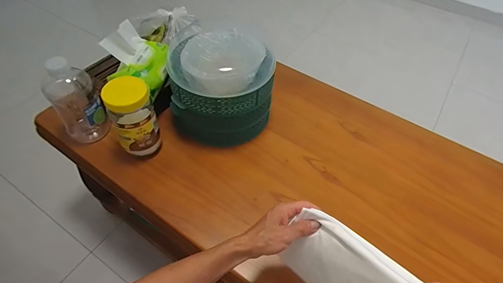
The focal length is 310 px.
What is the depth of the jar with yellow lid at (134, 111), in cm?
63.3
